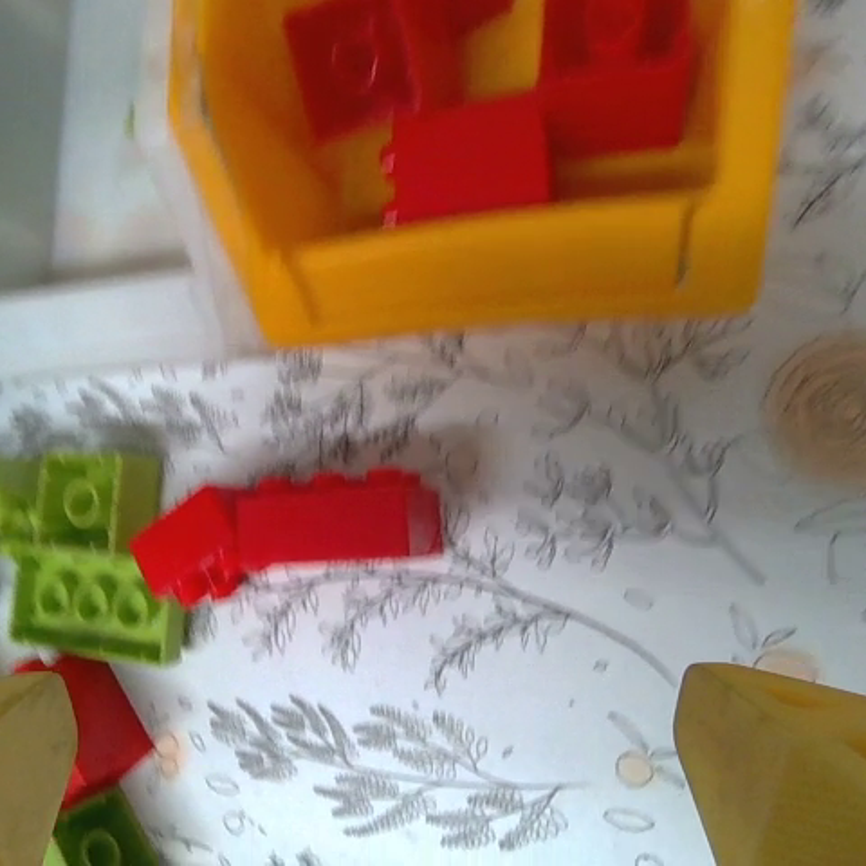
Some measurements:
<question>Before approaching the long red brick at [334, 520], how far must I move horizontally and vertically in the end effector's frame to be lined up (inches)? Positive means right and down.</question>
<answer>-0.3, 0.9</answer>
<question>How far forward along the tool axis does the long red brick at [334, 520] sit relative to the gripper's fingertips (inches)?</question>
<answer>3.3</answer>
